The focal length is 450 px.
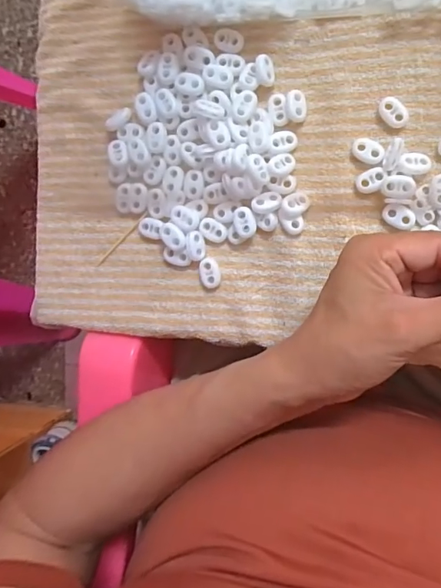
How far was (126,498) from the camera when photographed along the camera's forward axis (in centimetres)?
31.7

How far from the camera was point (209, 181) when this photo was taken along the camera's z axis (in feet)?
1.086

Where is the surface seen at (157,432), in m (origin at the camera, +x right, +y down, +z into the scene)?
(-0.039, 0.087, 0.302)

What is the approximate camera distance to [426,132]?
0.289 meters

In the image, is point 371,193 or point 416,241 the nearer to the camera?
point 416,241

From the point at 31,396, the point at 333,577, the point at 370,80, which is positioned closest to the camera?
the point at 333,577

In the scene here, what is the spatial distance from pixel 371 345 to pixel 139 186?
21.0 centimetres

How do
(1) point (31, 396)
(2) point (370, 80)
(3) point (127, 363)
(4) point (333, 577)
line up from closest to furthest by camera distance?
(4) point (333, 577)
(2) point (370, 80)
(3) point (127, 363)
(1) point (31, 396)

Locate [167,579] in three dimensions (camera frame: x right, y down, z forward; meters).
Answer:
(-0.026, 0.147, 0.254)

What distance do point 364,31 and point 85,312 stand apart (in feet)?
0.969

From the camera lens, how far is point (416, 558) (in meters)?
0.237

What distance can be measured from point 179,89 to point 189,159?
0.051m

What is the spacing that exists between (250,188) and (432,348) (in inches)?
6.67

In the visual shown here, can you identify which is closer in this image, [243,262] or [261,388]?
[261,388]

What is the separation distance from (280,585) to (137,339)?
0.208 m

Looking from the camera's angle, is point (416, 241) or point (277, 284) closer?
point (416, 241)

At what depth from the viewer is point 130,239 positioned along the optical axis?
1.173 ft

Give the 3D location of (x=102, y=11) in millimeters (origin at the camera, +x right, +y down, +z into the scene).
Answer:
(-89, -214, 338)

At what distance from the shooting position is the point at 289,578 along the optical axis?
23.7cm

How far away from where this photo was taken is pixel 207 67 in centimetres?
31.5

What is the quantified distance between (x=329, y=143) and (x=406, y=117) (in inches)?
2.11

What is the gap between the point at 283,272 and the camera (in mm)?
324

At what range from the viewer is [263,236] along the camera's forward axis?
12.90 inches
